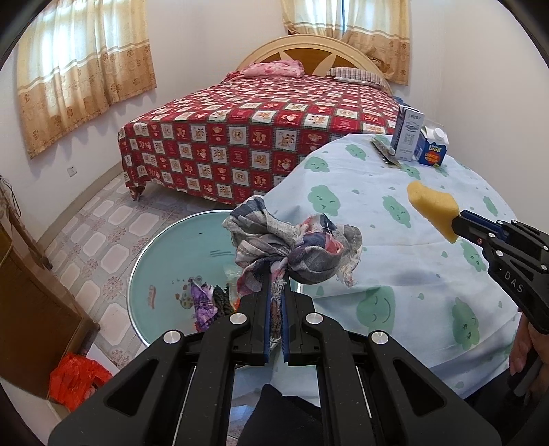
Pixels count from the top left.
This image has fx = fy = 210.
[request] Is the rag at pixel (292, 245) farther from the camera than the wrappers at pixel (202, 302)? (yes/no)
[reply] No.
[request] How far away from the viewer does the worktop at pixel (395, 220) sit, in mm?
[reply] 283 mm.
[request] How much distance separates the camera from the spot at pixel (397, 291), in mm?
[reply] 181 mm.
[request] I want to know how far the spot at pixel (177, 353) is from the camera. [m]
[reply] 0.054 m.
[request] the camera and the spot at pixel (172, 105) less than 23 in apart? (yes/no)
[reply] No.
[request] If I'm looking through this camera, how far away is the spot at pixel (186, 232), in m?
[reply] 0.311 m.
